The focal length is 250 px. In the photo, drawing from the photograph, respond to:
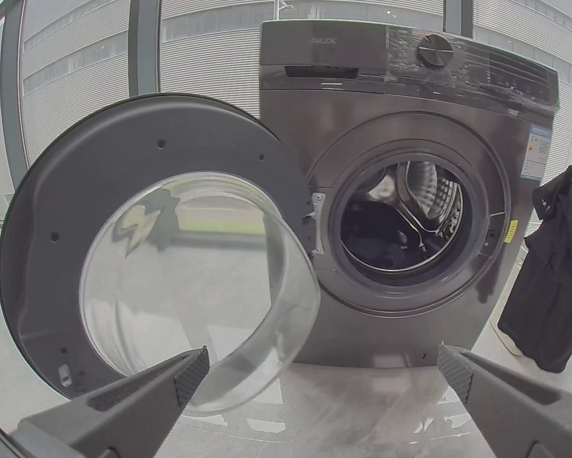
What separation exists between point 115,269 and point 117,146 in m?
0.116

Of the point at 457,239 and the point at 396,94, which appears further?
the point at 457,239

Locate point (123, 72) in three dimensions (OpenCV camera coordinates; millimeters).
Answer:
(-814, -749, 970)

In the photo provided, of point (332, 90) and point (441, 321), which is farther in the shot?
point (441, 321)

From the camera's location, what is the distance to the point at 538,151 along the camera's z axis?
12.35 inches

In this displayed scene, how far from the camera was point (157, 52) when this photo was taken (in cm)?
100.7

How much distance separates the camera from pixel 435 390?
537mm

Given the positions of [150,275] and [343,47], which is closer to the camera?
[150,275]

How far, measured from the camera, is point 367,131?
384 millimetres

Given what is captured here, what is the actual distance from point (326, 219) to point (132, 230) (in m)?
0.335

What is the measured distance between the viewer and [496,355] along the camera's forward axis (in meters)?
0.585

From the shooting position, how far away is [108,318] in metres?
0.218

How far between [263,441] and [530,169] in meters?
0.838

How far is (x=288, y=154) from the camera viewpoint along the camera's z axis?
0.338 metres

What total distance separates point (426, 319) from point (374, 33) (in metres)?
0.615

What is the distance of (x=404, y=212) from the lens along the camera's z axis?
71.3 cm

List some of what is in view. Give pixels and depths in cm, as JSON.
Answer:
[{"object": "open door", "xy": [149, 243], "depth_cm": 23.7}]

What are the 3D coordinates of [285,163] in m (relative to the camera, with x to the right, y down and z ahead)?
(-0.001, -0.091, 0.337)
